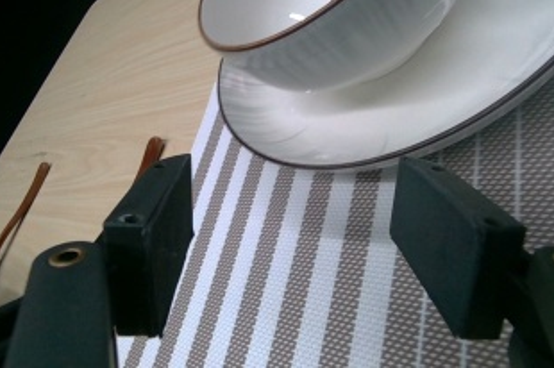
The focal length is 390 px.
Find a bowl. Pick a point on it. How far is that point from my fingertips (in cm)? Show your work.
Where the fingertips would meet: pixel (285, 176), depth ~ 11.2 cm
Bowl: pixel (322, 9), depth ~ 11.6 cm
Ahead = object depth - fingertip depth = 11.6 - 11.2 = 0.4 cm
Right of the fingertips ~ 1.1 cm
Down from the fingertips ~ -5.0 cm
Distance = sqrt(ahead**2 + right**2 + down**2) = sqrt(0.4**2 + 1.1**2 + (-5.0)**2) = 5.1 cm
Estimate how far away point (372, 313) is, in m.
0.139
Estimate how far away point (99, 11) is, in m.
0.658
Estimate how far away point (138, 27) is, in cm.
47.2
